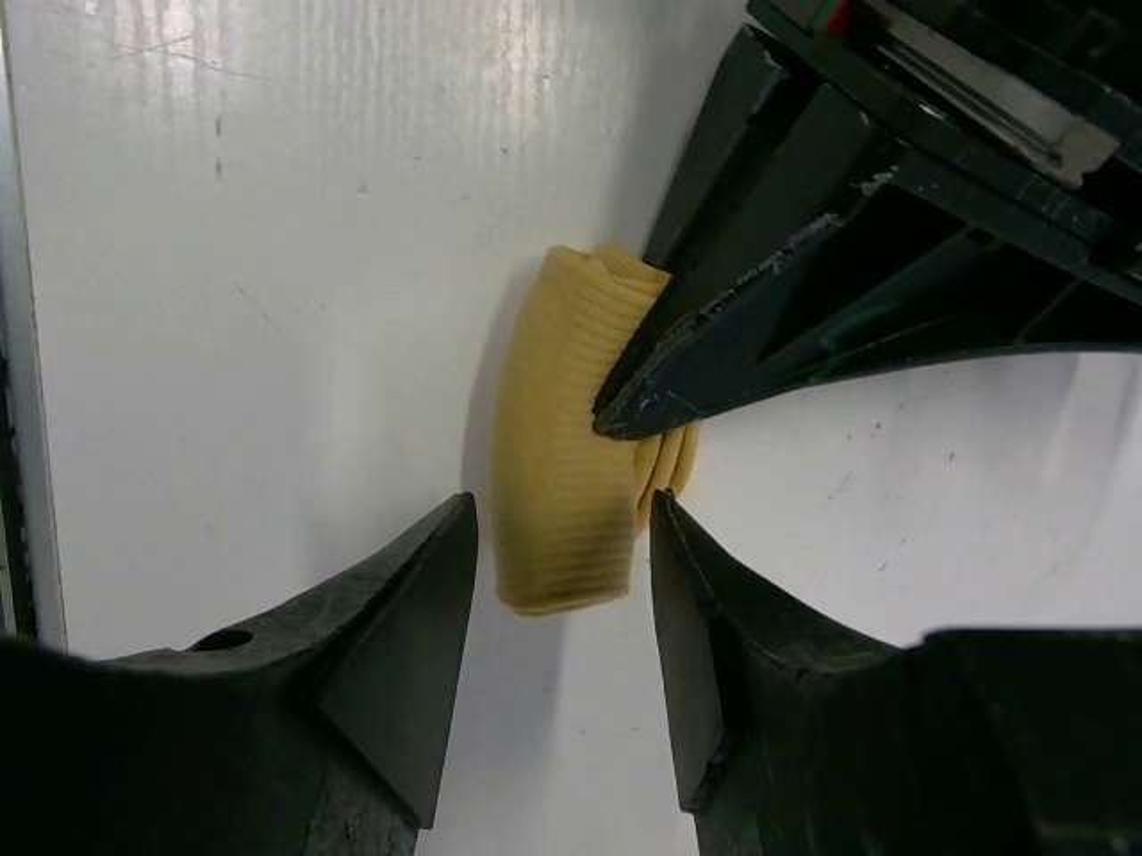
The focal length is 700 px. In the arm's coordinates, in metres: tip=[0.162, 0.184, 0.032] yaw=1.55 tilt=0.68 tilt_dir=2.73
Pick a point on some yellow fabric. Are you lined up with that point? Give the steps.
Yellow fabric: at (573, 489)
Where the gripper would land, going straight down: (554, 503)
Gap right in the image ≈ 0.004 m
Gap up in the image ≈ 0.003 m
Image right, in the arm's axes = (cos(yaw), sin(yaw)) = (cos(1.55), sin(1.55)) = (0.021, 1.000)
Image up, in the arm's axes = (-sin(yaw), cos(yaw)) = (-1.000, 0.021)
Move = gap right · image right + gap up · image up = 0.004 · (0.021, 1.000) + 0.003 · (-1.000, 0.021) = (-0.003, 0.004) m
New position = tip + move = (0.162, 0.184) + (-0.003, 0.004) = (0.159, 0.188) m
Length of the move = √((-0.003)² + 0.004²) = 0.005 m
Lined up (within 0.02 m)? 0.005 < 0.02, so yes
